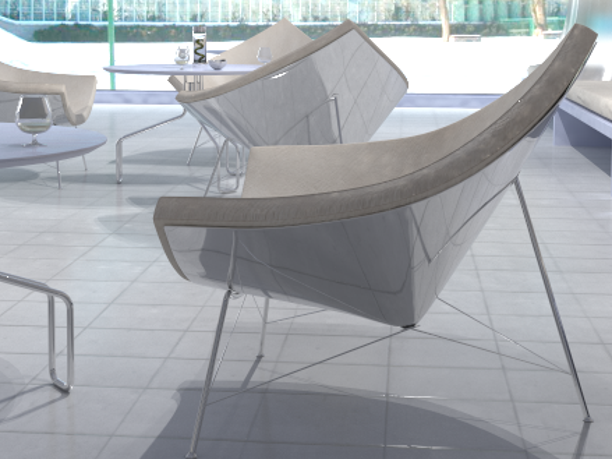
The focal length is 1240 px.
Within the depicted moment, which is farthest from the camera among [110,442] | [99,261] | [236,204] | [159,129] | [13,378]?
[159,129]

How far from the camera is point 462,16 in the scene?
1189 centimetres

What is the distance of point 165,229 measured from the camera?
6.73 ft

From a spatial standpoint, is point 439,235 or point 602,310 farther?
point 602,310

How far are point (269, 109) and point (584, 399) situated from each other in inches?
94.3

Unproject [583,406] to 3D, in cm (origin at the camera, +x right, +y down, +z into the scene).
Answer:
(53, 33, 242)

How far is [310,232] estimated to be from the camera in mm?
2006

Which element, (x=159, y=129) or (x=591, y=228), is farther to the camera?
(x=159, y=129)

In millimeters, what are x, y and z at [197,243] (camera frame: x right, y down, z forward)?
(-182, 22, 2072)

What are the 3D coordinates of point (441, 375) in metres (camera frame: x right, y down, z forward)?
(0.29, 0.31, 2.71)

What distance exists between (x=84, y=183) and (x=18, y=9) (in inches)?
280

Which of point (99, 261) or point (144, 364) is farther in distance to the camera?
point (99, 261)

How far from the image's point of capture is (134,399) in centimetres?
252

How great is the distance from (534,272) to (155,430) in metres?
1.75

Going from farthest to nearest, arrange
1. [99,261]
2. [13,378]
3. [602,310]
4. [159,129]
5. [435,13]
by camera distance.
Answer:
[435,13], [159,129], [99,261], [602,310], [13,378]

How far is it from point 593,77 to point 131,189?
128 inches

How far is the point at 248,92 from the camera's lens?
4.55 metres

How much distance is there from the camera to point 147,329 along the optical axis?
3066mm

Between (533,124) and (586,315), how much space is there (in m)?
1.24

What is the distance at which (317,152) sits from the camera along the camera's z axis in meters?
2.82

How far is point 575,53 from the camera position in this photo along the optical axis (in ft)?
7.36

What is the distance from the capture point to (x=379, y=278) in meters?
2.13

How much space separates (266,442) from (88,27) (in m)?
10.4
